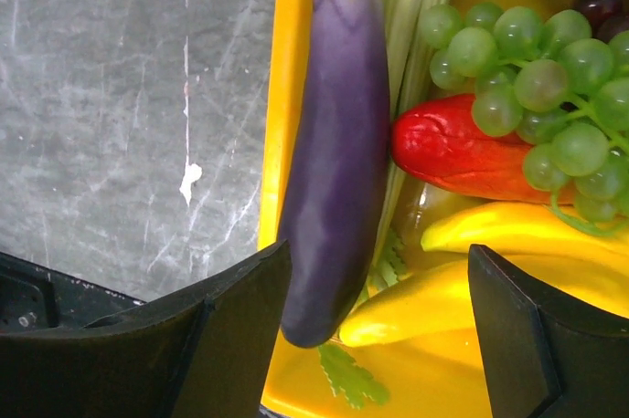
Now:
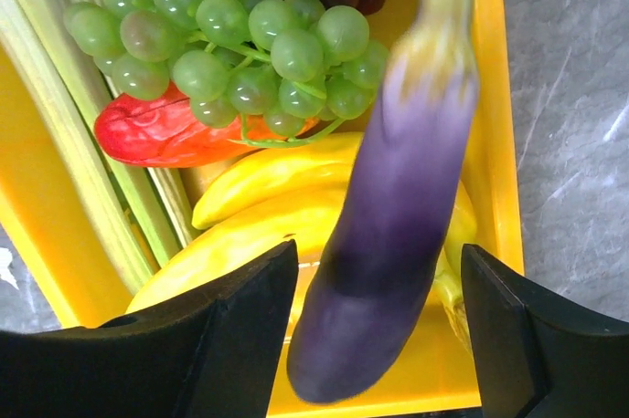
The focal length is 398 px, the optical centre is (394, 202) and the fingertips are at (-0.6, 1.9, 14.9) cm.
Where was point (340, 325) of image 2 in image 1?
out of view
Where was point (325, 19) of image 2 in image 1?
out of view
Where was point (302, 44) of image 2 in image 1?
out of view
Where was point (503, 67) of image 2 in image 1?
out of view
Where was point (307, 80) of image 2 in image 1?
out of view
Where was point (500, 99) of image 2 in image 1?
out of view
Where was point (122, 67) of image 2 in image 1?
[492, 101]
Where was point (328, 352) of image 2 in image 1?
out of view
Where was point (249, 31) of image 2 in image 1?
out of view
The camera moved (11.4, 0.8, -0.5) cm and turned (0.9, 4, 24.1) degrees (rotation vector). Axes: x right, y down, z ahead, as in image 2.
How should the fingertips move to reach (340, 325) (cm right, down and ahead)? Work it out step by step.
Same point in image 1: out of view, so can't triangulate
Estimated depth ~ 14.0 cm
Right of the camera = (x - centre x) * depth / focal length = (340 - 394) * 14.0 / 398 = -1.9 cm
Down from the camera = (y - centre y) * depth / focal length = (325 - 202) * 14.0 / 398 = 4.3 cm
Offset = (right, down, depth) - fingertips = (-1.9, 4.3, 14.0) - (-0.6, 1.9, 14.9) = (-1.3, 2.4, -0.9) cm
If I closed now, would that point be between the fingertips? yes
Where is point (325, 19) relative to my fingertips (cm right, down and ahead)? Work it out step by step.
Same point in image 1: out of view, so can't triangulate
Estimated depth ~ 13.7 cm
Right of the camera = (x - centre x) * depth / focal length = (325 - 394) * 13.7 / 398 = -2.4 cm
Down from the camera = (y - centre y) * depth / focal length = (19 - 202) * 13.7 / 398 = -6.3 cm
Offset = (right, down, depth) - fingertips = (-2.4, -6.3, 13.7) - (-0.6, 1.9, 14.9) = (-1.8, -8.2, -1.2) cm
If I closed now, would that point be between the fingertips? no
